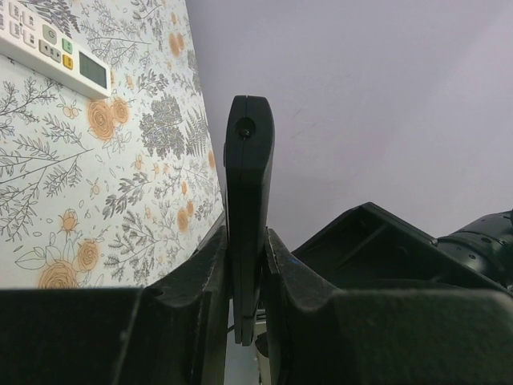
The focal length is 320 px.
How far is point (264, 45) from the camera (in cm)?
67.3
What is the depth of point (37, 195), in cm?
24.3
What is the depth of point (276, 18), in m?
0.654
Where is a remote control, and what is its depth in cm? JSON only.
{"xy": [30, 40], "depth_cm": 22.7}
